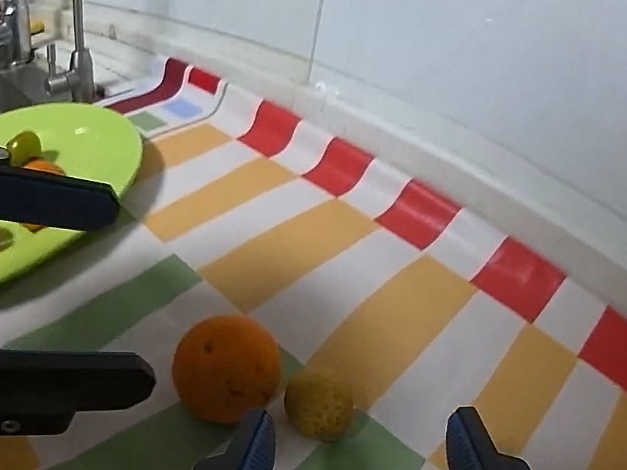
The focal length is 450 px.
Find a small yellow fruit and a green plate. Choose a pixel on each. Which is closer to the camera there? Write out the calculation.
Small yellow fruit: pixel (318, 403), depth ≈ 15.9 cm
Green plate: pixel (91, 142), depth ≈ 26.5 cm
Compare the depths: 15.9 < 26.5
Closer to the camera: small yellow fruit
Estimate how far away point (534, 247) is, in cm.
25.6
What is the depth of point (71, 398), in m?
0.087
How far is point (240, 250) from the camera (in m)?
0.235
